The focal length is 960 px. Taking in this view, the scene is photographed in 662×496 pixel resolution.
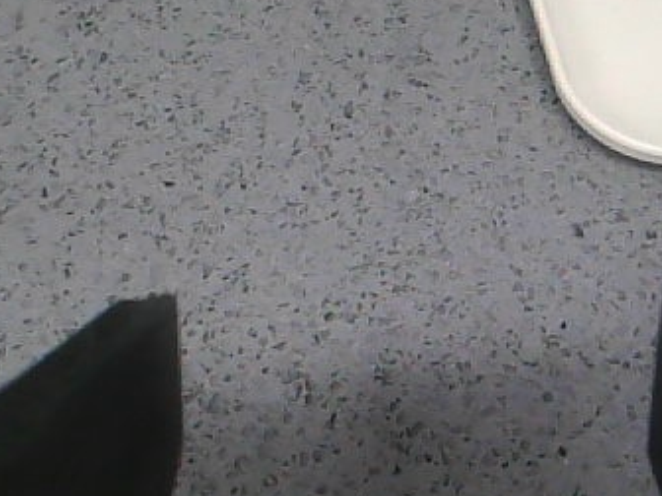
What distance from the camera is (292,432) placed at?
248 mm

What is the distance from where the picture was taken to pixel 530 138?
0.28 m

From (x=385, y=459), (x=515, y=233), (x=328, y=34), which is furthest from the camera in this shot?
(x=328, y=34)

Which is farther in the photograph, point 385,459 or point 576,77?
point 576,77

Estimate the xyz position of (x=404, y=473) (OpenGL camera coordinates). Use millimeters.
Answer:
(18, -54, -243)

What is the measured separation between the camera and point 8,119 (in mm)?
288

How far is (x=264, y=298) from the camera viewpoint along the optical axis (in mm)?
263

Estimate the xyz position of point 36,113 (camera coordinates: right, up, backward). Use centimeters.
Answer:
(-8.5, 4.0, -28.9)

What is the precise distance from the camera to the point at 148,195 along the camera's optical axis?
0.28 m

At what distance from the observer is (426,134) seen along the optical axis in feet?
0.92

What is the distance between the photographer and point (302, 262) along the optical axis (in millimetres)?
266

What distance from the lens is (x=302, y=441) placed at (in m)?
0.25

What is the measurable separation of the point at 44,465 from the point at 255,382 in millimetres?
168

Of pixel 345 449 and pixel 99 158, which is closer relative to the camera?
pixel 345 449

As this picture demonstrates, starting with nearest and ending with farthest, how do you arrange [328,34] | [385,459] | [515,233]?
[385,459], [515,233], [328,34]

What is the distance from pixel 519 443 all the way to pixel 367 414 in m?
0.04

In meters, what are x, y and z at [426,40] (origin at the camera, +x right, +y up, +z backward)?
(0.029, 0.064, -0.295)

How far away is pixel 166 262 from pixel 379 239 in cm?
5.8

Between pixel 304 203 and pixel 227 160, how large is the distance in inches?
1.04

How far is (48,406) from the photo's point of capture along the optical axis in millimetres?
90

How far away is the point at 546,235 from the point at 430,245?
33 millimetres

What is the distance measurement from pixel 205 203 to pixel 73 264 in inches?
1.48

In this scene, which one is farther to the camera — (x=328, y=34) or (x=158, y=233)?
(x=328, y=34)
